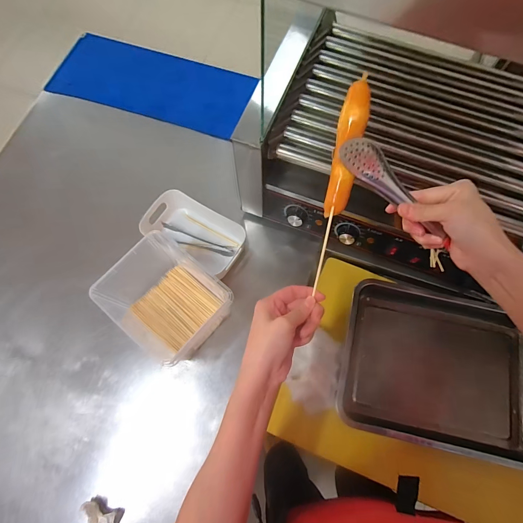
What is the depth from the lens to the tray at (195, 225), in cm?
61.8
